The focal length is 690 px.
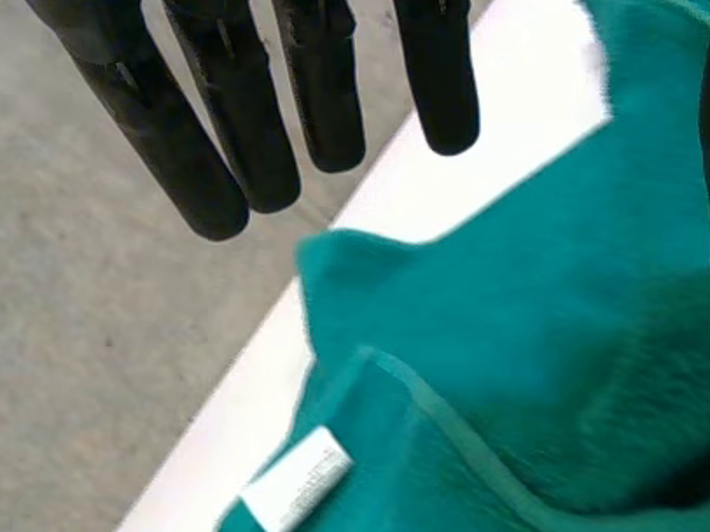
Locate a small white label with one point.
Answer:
[299, 482]

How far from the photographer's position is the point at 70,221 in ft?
2.013

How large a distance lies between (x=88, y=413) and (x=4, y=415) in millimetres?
63

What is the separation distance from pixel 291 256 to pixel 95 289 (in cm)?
17.7

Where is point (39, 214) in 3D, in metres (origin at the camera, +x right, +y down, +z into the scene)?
(-0.259, -0.041, 0.604)

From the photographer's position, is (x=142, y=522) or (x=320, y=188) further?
(x=320, y=188)

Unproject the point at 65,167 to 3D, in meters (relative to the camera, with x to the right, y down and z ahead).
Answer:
(-0.240, -0.081, 0.613)

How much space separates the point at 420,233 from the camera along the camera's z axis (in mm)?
497

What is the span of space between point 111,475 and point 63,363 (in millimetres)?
107

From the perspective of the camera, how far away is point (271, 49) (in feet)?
2.246

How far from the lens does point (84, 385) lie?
614mm

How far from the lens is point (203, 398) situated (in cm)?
65.0

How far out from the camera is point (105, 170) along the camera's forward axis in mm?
625

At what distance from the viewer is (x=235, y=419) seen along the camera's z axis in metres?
0.566

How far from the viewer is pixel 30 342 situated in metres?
0.599

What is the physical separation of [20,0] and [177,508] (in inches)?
16.81
